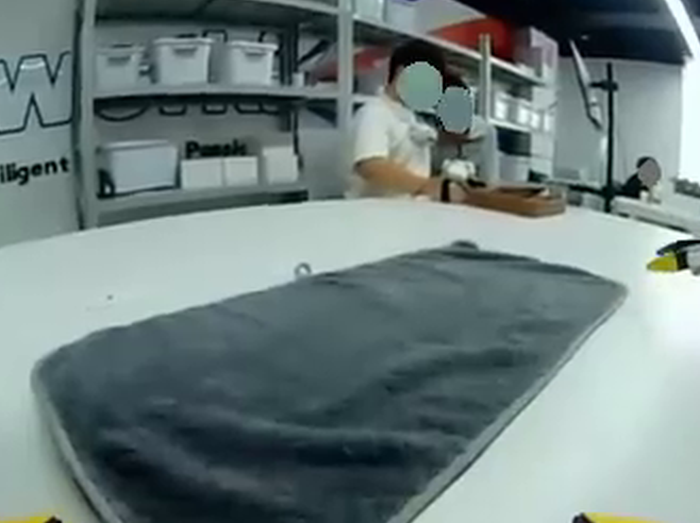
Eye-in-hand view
If I'm looking through this camera, how far away is the spot at pixel (486, 490)? Measure in centimeters. Answer in JSON.
=> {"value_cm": 22}
The spot at pixel (252, 166) is how far from the camera? Measure in centimeters. Answer in JSON.
=> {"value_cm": 267}
Give an estimate of the distance between the spot at pixel (3, 171) and the spot at pixel (252, 166). Measure in centimeters. Answer in JSON.
=> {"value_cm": 151}
I'm checking: the spot at pixel (194, 175) further than 100 cm from the camera? Answer in JSON.
=> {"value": true}
How far is the spot at pixel (647, 41) from me, looking through this camera? Measure in centimeters. Answer in JSON.
=> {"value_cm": 435}
